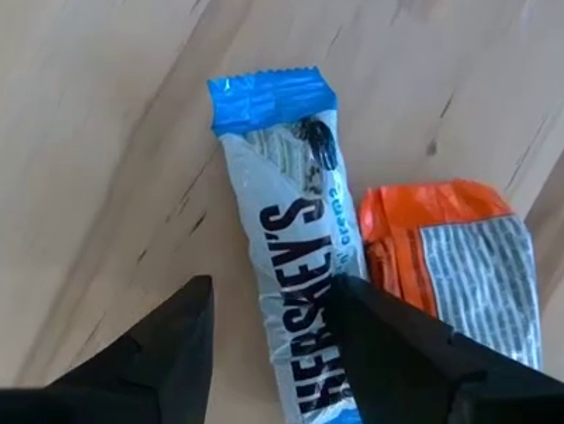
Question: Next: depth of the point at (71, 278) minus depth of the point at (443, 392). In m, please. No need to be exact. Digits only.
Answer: 0.03

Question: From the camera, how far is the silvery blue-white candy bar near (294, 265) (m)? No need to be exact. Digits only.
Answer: 0.10

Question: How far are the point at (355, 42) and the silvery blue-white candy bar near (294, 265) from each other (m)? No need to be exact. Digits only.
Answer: 0.05

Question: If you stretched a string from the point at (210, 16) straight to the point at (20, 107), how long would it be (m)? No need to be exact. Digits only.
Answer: 0.04

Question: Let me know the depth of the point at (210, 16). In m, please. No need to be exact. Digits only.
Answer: 0.09

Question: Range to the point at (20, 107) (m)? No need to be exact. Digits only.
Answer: 0.09

